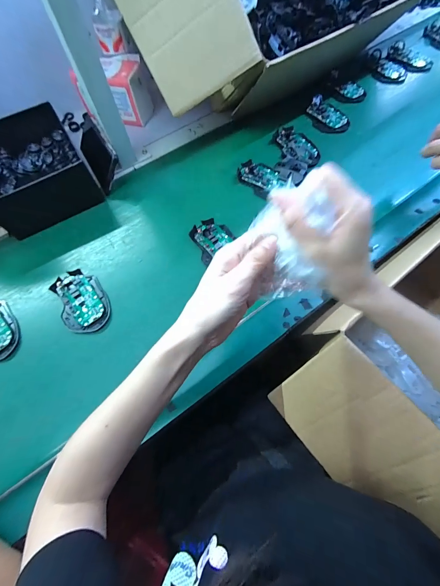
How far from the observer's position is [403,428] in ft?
1.023

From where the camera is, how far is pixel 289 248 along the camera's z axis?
22.3 centimetres

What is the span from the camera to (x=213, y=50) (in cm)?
44.6

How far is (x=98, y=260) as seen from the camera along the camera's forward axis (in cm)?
47.4

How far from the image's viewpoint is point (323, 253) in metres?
0.210

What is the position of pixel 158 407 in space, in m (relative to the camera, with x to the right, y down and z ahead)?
(-0.059, 0.110, 0.257)

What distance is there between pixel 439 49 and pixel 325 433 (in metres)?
1.003

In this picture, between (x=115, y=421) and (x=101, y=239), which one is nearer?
(x=115, y=421)

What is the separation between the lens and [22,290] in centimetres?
45.8

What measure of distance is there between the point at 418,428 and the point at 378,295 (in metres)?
0.188

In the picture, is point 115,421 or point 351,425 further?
point 351,425

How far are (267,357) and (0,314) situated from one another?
45.5 cm

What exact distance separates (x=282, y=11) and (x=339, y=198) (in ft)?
1.615

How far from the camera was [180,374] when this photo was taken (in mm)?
248

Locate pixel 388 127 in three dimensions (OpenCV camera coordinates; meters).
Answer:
(0.393, -0.386, 0.618)

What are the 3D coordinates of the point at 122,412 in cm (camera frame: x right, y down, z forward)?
(-8.7, 10.7, 23.8)

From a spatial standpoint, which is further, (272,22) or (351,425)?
(272,22)

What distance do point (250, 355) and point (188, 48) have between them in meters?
0.519

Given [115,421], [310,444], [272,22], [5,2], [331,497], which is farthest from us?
[5,2]

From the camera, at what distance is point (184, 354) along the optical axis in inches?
9.23

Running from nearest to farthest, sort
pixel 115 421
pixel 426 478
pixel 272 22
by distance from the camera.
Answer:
pixel 115 421, pixel 426 478, pixel 272 22

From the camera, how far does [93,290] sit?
441 millimetres

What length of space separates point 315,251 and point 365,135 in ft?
1.955
